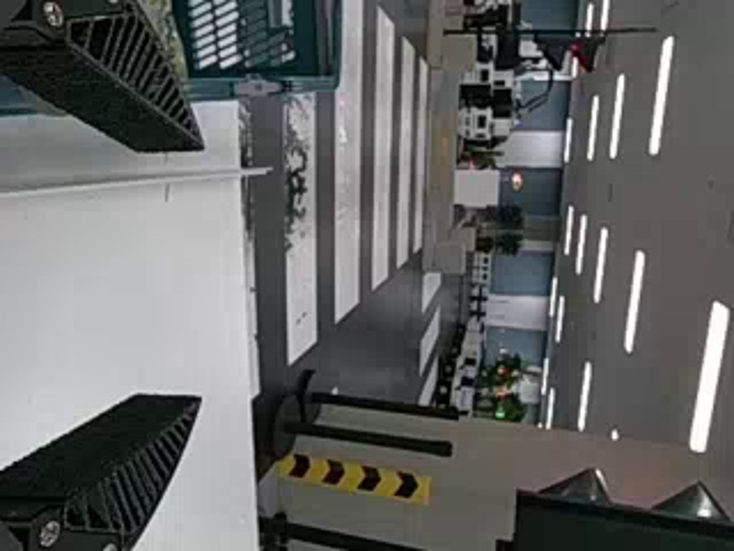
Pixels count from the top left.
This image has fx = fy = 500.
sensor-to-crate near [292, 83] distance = 38 cm.
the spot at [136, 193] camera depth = 45 cm.
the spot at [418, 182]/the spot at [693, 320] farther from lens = The spot at [418, 182].
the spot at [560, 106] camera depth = 1156 cm.
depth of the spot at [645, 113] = 613 cm.
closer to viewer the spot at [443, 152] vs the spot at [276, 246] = The spot at [276, 246].
